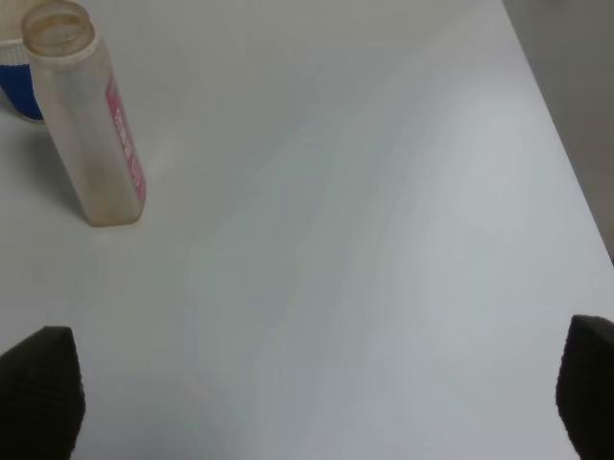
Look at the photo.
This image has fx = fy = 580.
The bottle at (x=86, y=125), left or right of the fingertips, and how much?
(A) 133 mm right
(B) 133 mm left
B
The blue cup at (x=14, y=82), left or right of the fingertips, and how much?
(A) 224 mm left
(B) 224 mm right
A
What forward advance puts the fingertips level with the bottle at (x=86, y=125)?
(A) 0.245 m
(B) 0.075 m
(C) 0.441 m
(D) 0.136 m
A
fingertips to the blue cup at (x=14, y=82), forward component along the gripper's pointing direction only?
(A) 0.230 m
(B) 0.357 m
B
